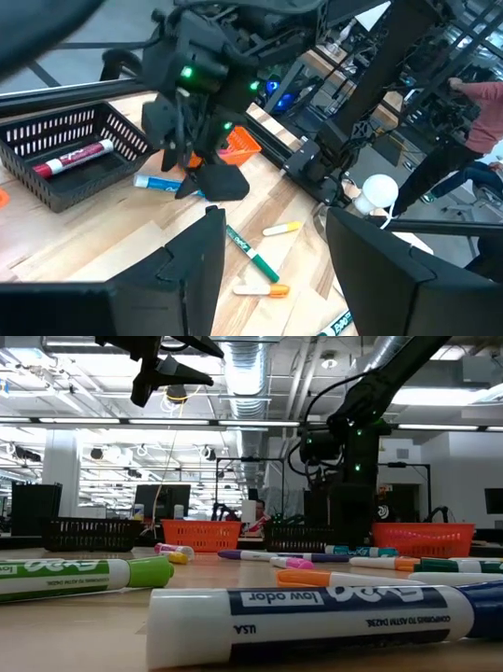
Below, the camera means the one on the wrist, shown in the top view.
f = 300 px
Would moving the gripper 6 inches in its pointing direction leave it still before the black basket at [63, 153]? yes
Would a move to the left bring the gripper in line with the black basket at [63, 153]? yes
